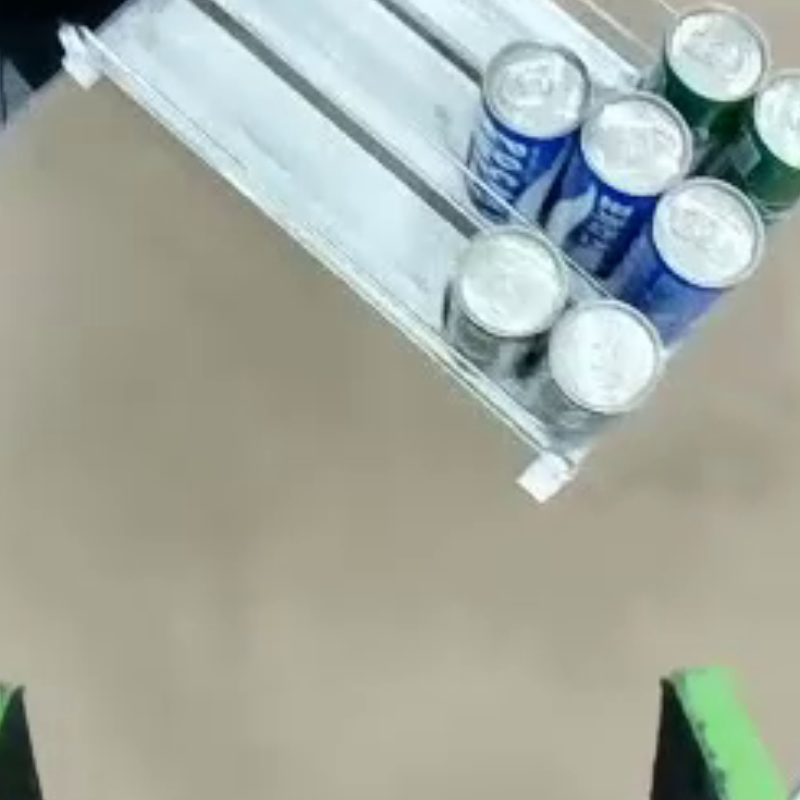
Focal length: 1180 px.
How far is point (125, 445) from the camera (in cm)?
64.3
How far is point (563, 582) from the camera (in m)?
0.62
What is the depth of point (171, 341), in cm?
65.5
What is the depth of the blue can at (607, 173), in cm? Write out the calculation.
True size ~ 4.5 cm
Edges: (574, 149), (653, 208)
Apparent size = sqrt((653 - 574)**2 + (208 - 149)**2) = 99 px
Depth = focal length * true size / apparent size = 1180 * 4.5 / 99 = 53.6 cm
